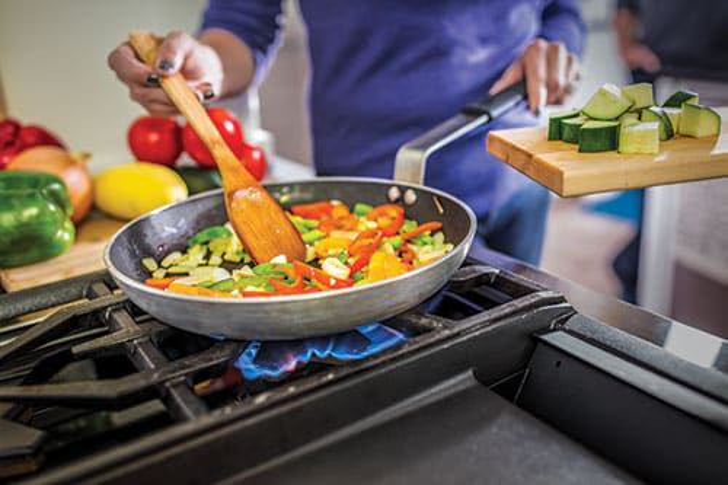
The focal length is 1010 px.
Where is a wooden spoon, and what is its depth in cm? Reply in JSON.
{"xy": [238, 181], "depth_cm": 87.8}
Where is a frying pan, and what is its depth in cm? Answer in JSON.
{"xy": [305, 305], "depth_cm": 68.1}
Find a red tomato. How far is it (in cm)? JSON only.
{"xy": [224, 130], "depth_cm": 116.4}
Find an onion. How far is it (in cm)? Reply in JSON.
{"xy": [61, 171], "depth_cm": 105.6}
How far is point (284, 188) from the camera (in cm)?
94.6
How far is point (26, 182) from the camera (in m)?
0.994
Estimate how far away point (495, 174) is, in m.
1.160
